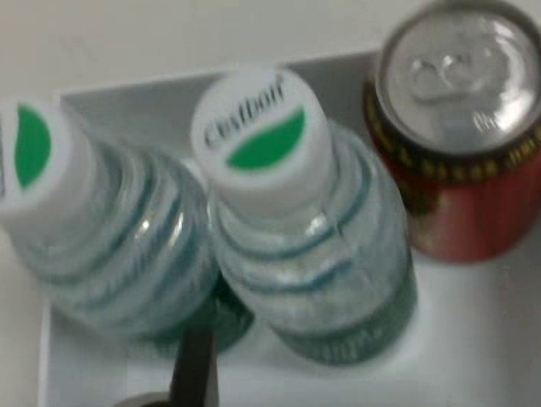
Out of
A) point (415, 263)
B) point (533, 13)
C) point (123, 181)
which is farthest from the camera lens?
point (533, 13)

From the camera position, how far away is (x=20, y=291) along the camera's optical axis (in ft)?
1.386

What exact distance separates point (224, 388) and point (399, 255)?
0.445ft

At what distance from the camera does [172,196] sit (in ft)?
0.877

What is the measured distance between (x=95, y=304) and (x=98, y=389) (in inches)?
4.53

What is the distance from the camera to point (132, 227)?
0.252 meters

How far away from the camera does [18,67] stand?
47.2 centimetres

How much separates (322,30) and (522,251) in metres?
0.156

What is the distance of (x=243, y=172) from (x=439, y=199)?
0.119 m

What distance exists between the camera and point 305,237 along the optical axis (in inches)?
9.48

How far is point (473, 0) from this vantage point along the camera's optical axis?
0.299 meters

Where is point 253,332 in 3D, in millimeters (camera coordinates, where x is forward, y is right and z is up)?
(385, -8, -59)

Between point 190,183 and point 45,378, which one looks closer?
point 190,183

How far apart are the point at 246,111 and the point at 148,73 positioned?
0.827ft

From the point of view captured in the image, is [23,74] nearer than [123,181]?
No

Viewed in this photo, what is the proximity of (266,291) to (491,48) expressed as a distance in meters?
0.115

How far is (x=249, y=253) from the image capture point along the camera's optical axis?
9.86 inches

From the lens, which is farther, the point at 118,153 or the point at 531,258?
the point at 531,258

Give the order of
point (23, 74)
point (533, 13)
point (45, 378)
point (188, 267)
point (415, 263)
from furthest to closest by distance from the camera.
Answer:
point (23, 74)
point (533, 13)
point (415, 263)
point (45, 378)
point (188, 267)

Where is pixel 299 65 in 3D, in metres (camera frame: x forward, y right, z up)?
(0.347, 0.012, 0.056)

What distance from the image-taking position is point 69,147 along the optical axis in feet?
0.719

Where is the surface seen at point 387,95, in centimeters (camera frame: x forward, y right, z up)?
(29.8, 4.1, 3.7)

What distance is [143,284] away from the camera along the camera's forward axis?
0.268 metres
